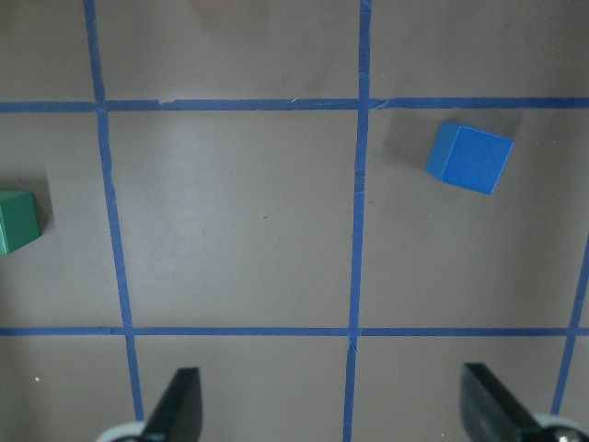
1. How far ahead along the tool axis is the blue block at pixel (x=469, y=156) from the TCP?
about 20.9 centimeters
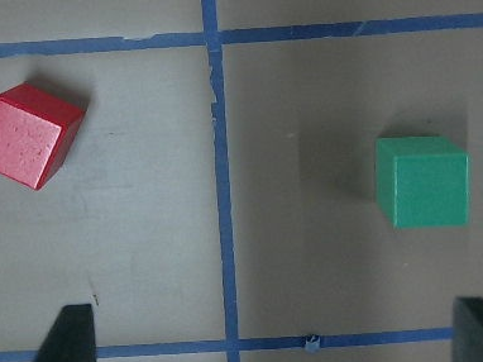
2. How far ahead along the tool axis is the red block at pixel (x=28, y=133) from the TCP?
about 21.6 centimeters
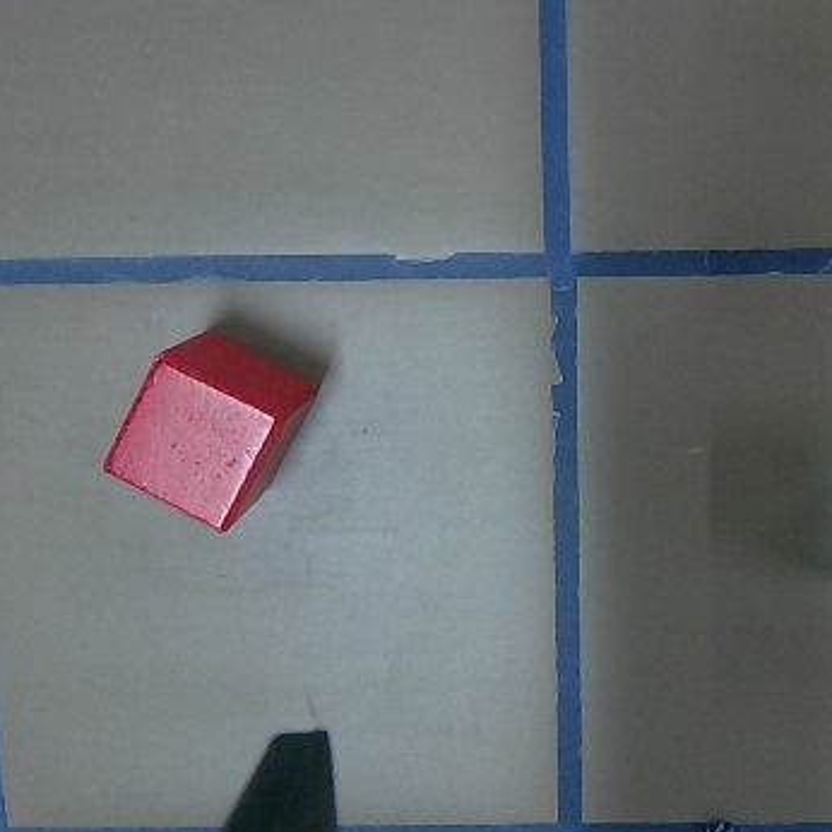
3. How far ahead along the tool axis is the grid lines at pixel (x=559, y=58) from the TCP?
about 26.8 centimeters
